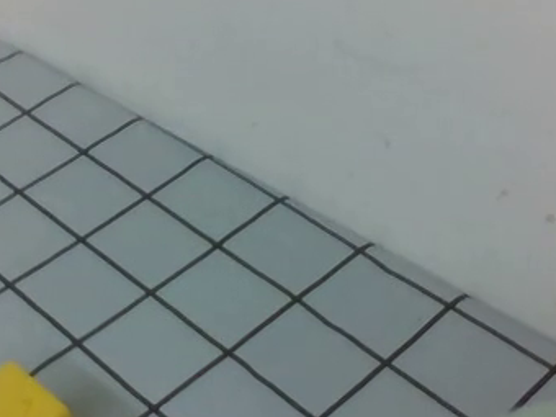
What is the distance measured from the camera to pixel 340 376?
1.255ft

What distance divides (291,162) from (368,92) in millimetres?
68

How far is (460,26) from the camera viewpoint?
335 millimetres

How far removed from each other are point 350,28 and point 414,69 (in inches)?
1.12

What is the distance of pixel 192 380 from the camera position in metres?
0.38

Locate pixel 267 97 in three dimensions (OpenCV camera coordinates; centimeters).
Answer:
(-0.5, -4.7, 42.4)

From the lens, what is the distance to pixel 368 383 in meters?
0.38

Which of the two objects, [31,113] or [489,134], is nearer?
[489,134]

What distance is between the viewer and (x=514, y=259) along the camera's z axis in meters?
0.38

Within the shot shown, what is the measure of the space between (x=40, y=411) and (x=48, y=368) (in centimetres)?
5.0

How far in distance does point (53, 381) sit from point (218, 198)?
0.405 feet

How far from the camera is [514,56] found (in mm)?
328

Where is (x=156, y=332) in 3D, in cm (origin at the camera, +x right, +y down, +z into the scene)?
(-4.9, 5.0, 39.4)

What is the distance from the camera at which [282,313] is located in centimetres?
40.7

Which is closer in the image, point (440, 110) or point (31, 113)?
point (440, 110)

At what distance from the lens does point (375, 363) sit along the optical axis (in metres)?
0.39

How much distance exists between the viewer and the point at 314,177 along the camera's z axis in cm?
43.5

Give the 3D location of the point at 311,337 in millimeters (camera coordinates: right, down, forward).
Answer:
(14, 52, 396)

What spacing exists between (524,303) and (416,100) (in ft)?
0.30

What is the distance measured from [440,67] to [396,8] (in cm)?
2.5
